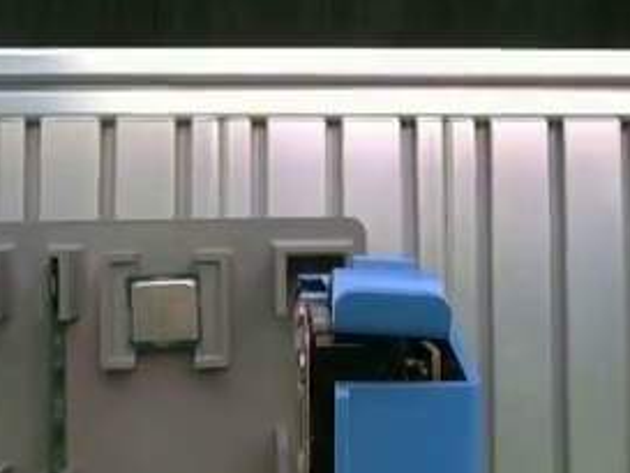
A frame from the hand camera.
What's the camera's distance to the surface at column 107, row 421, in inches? 18.4 in
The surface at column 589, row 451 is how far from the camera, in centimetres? 48.5 cm
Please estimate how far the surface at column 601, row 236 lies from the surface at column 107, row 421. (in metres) 0.275 m
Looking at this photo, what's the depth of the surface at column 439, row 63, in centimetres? 48.2 cm
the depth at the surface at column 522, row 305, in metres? 0.484 m
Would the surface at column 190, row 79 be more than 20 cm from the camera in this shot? yes
